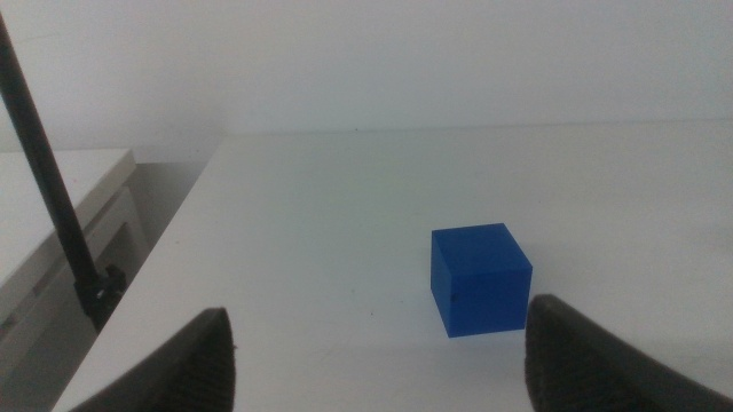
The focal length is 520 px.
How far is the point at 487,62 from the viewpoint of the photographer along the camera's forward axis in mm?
598

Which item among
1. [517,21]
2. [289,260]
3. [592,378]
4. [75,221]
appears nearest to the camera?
[592,378]

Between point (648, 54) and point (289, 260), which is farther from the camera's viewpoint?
point (648, 54)

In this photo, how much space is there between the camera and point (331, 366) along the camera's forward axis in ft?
1.046

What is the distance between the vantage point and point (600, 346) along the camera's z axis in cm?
9.0

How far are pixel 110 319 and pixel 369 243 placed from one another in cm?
19.9

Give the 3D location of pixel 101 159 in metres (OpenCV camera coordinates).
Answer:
(-0.313, -0.056, 0.603)

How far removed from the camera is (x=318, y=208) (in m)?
0.486

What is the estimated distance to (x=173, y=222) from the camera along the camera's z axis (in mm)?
480

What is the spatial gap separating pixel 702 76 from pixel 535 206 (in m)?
0.304

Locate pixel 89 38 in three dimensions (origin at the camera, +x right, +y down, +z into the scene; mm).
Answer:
(-324, -195, 597)

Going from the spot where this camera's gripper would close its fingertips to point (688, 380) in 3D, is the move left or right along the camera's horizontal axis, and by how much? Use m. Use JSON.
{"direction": "right", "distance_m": 0.045}

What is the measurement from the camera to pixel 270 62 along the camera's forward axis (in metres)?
0.606

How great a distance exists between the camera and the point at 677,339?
1.052 ft

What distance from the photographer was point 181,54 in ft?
1.982

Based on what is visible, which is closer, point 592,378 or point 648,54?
point 592,378

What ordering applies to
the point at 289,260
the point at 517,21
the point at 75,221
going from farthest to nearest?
the point at 517,21, the point at 75,221, the point at 289,260

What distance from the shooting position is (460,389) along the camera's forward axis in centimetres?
29.9

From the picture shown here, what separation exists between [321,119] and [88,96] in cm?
28.4

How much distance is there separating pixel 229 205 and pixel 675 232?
392 millimetres

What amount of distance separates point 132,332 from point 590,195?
397 millimetres

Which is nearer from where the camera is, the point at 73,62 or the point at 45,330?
the point at 45,330

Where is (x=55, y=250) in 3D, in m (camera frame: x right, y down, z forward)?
(-0.285, 0.038, 0.469)

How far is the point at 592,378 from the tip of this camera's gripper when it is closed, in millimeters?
46

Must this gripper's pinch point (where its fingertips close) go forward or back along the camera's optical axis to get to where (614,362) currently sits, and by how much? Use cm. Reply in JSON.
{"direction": "back", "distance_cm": 3.4}

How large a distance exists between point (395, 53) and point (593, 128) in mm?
249

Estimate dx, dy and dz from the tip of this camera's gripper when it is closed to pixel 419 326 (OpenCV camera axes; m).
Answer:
(0.028, 0.050, 0.226)
